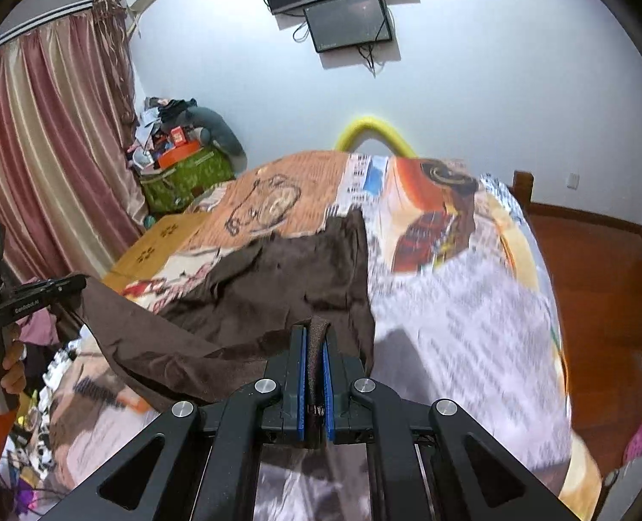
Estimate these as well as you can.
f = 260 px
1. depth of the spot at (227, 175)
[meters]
1.745 meters
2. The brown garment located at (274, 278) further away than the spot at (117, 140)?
No
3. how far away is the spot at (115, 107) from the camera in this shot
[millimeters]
1304 millimeters
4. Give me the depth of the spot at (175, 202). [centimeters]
157.6 centimeters
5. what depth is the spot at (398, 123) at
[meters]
1.240 meters
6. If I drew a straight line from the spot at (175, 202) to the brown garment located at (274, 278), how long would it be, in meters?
1.587 meters
